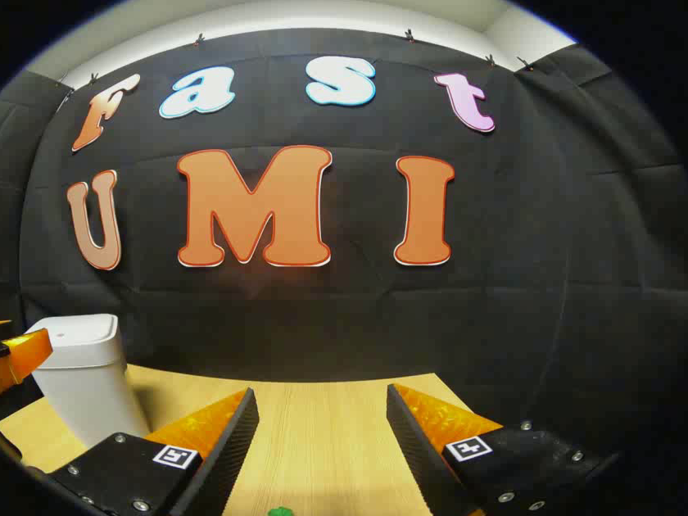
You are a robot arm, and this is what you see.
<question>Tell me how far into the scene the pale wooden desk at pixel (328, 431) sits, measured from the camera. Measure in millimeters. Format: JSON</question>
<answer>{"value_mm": 505}</answer>
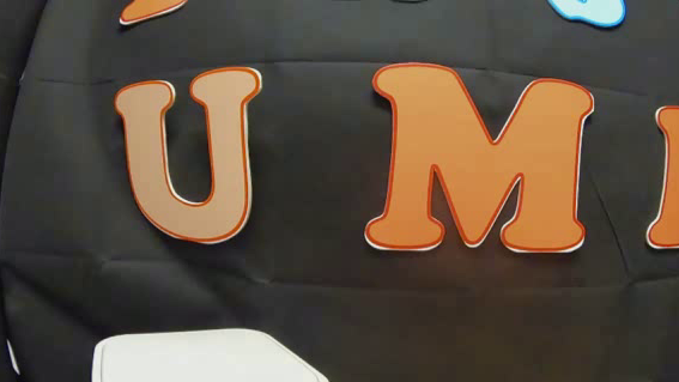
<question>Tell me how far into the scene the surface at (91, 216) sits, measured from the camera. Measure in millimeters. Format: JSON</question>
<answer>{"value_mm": 627}</answer>
